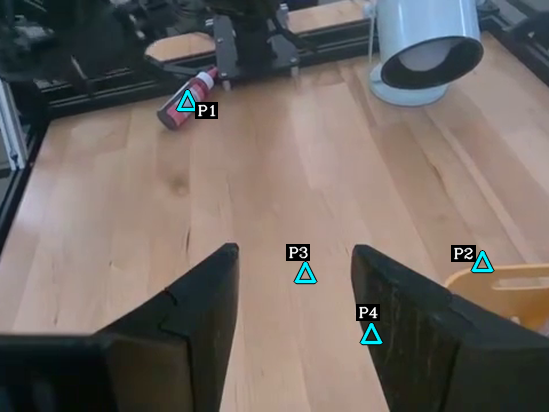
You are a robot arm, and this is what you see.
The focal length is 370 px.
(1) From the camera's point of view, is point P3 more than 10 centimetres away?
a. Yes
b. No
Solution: a
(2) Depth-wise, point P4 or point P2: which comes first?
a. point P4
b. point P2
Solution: a
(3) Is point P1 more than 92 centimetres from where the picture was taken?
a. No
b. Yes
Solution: a
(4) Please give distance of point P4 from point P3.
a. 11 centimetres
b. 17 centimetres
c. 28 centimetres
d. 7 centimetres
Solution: c
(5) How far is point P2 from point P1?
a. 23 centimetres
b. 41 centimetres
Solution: b
